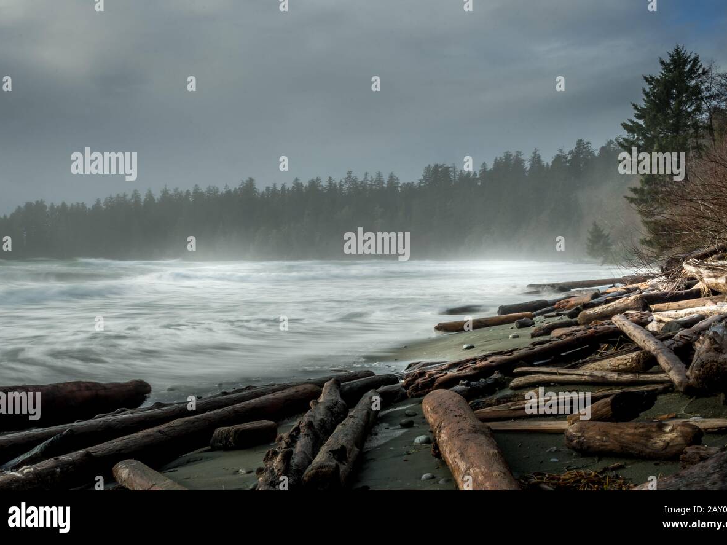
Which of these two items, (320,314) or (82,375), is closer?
(82,375)

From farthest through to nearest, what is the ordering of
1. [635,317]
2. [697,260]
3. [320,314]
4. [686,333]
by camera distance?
1. [320,314]
2. [697,260]
3. [635,317]
4. [686,333]

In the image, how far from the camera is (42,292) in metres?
28.9

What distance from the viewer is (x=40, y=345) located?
47.0ft

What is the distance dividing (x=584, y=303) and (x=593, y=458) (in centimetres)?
1035

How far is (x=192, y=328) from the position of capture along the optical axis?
17.3 metres

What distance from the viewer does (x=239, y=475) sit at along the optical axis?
14.8 ft

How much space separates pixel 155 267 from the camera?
52999 mm

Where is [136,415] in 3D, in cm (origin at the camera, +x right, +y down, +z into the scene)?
(-245, 155, 584)

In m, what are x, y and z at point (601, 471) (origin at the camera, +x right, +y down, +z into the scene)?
(1.67, 1.40, 3.70)

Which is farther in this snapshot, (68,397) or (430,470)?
(68,397)

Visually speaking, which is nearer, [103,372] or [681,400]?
[681,400]

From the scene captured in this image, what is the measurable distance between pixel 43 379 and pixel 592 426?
1070cm

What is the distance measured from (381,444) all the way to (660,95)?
48.8 m

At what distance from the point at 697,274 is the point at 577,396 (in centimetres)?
657

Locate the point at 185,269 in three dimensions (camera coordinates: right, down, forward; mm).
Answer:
(-16533, -284, 50026)

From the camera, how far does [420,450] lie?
4.68m

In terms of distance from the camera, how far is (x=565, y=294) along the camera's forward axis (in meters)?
19.8

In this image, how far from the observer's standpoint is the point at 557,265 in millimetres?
65356

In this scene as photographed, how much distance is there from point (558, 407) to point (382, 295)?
916 inches

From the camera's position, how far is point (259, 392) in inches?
273

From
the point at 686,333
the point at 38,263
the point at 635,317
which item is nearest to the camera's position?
the point at 686,333
